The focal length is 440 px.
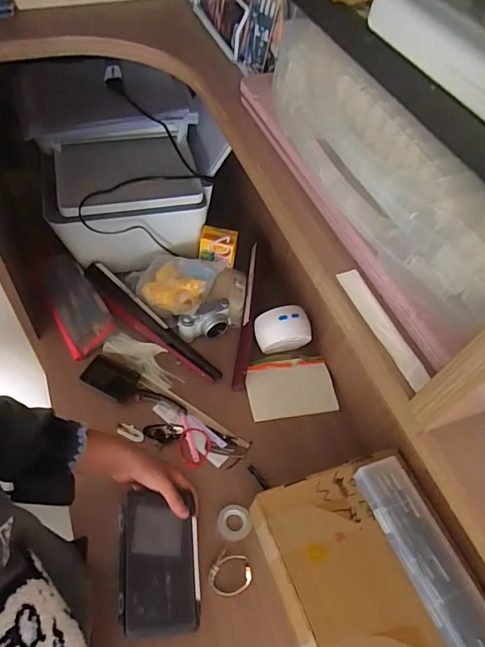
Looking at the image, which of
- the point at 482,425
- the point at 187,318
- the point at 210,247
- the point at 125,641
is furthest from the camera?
the point at 210,247

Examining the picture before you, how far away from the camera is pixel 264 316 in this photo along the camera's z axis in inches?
30.22

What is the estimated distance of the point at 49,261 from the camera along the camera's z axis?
33.67 inches

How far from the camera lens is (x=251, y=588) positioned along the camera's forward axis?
1.865ft

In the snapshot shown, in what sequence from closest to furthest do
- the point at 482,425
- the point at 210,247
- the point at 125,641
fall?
1. the point at 482,425
2. the point at 125,641
3. the point at 210,247

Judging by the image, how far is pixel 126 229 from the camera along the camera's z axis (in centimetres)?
77.0

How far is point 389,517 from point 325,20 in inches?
20.78

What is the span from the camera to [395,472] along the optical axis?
0.597 metres

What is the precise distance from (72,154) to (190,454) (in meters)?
0.619

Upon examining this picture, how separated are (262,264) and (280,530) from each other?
53.3 centimetres

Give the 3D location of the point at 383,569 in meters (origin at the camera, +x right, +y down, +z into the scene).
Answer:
(0.173, 0.309, 0.539)

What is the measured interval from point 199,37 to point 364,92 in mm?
262

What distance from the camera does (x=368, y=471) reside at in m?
0.604

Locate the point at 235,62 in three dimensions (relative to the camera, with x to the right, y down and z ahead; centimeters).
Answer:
(-1.0, -24.3, 44.1)

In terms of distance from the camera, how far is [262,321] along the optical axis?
0.764m

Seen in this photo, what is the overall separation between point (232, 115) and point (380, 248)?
200 millimetres

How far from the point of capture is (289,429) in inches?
28.83

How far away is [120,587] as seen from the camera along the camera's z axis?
1.634 ft

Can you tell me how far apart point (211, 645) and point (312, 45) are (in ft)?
2.089

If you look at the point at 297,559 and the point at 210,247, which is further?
the point at 210,247

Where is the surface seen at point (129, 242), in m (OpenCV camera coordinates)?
(-0.207, -0.142, 0.783)

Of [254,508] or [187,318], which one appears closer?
[254,508]

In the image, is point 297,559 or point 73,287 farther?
point 73,287
